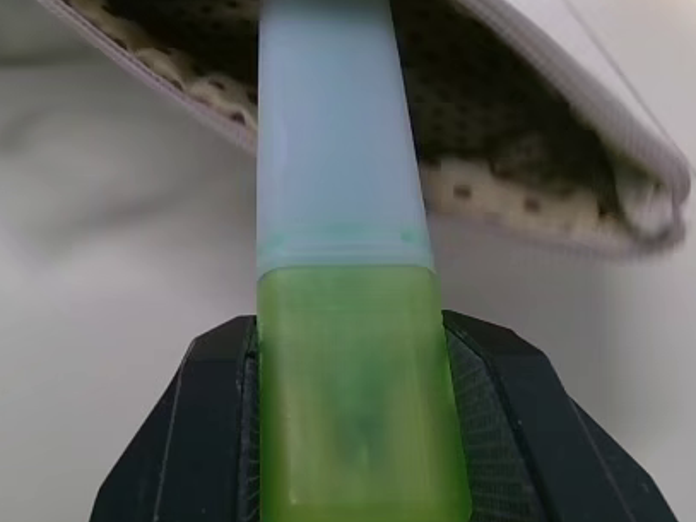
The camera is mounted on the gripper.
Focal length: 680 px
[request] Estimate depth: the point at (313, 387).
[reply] 8.1 cm
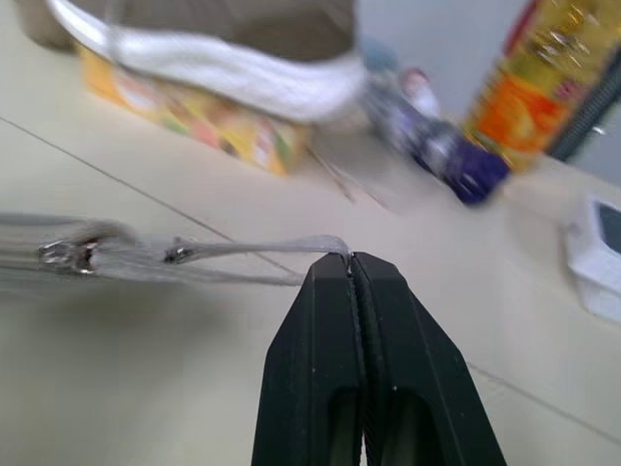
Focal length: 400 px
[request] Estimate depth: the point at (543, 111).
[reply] 40.7 cm
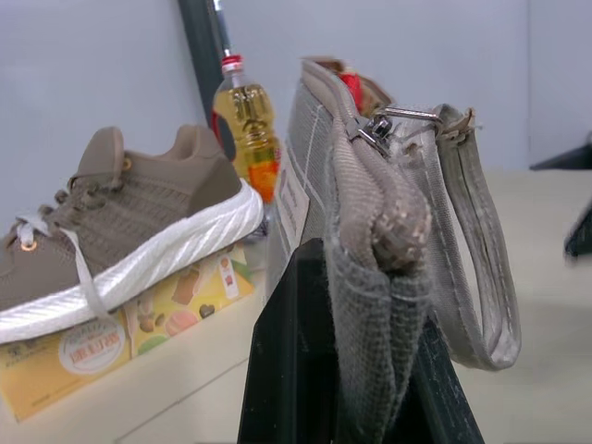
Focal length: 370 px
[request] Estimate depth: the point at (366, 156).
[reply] 7.6 cm
